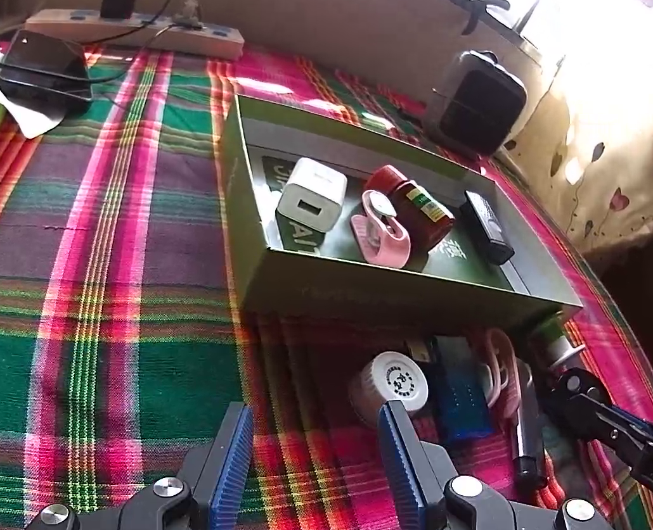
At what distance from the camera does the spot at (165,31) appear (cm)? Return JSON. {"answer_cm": 34.1}
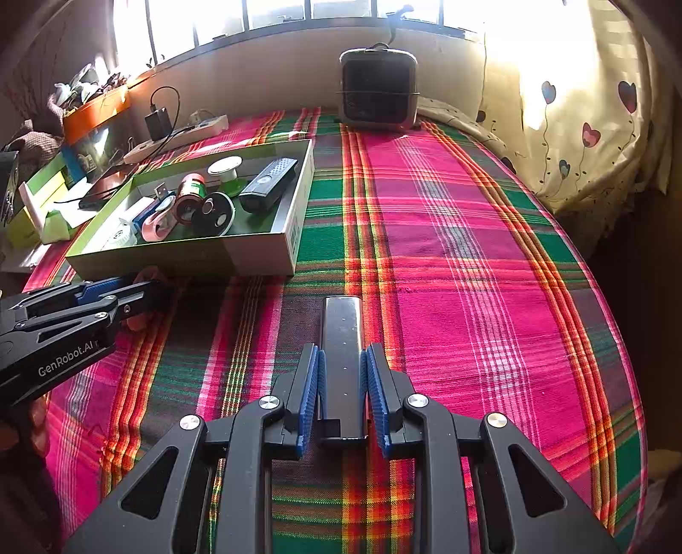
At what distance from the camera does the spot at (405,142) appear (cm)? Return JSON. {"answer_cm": 31.3}
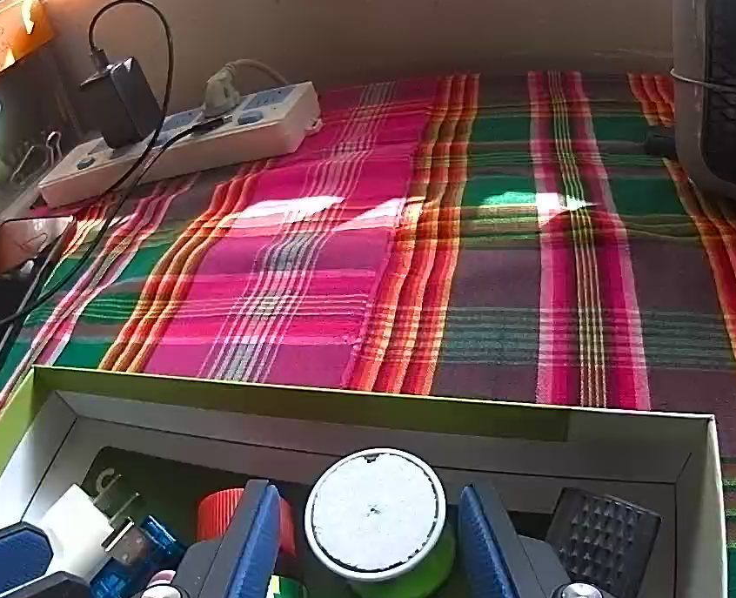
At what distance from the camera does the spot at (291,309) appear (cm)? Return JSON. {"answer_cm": 23.0}
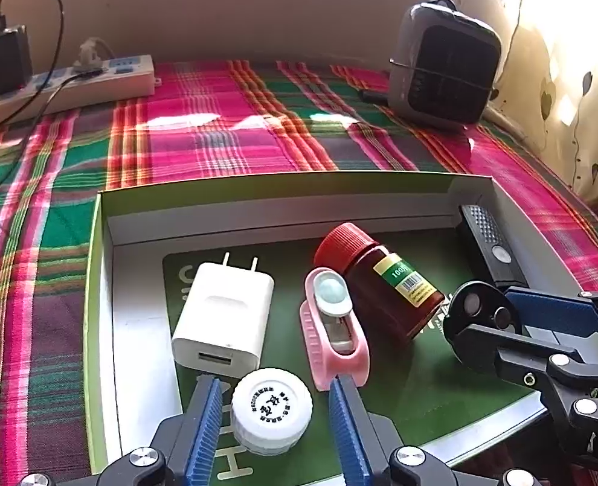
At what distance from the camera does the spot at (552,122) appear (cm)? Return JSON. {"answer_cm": 49.1}
